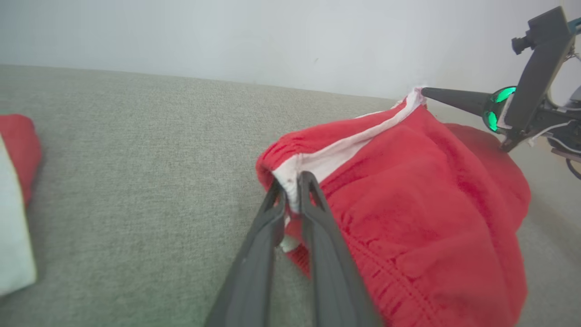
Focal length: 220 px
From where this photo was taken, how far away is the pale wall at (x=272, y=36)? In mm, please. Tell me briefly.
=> The pale wall at (x=272, y=36) is at a depth of 384 mm.
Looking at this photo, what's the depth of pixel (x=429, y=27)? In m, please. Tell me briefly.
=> In this image, the depth of pixel (x=429, y=27) is roughly 0.456 m.
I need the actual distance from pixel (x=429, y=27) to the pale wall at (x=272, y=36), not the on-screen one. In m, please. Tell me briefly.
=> From pixel (x=429, y=27) to the pale wall at (x=272, y=36) it is 0.347 m.
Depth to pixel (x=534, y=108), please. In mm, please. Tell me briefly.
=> The camera sees pixel (x=534, y=108) at a depth of 176 mm.
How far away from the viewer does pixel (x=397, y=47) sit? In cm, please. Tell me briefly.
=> Pixel (x=397, y=47) sits 46.9 cm from the camera.
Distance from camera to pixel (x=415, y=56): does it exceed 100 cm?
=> no
